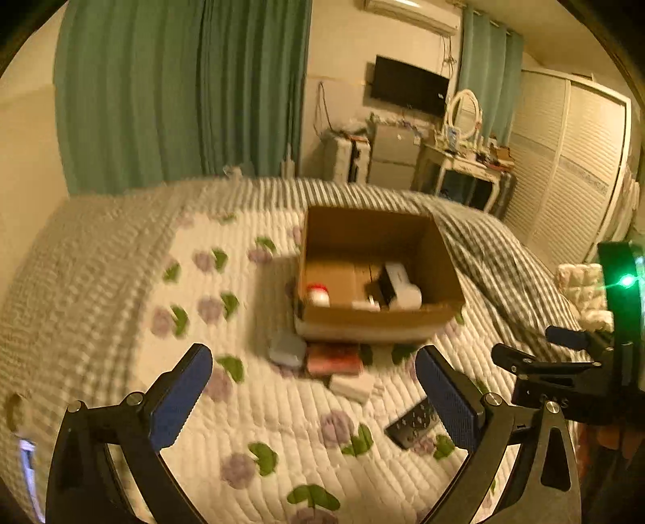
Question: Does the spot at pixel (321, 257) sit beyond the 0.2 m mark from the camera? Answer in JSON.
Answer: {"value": true}

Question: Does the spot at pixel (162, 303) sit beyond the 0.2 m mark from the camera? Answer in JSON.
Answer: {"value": true}

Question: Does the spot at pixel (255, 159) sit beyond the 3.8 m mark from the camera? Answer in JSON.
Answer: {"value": false}

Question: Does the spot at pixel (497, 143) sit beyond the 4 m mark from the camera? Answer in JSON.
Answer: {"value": false}

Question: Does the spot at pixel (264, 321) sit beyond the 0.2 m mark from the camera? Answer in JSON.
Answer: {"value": true}

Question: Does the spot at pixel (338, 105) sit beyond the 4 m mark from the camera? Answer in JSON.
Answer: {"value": false}

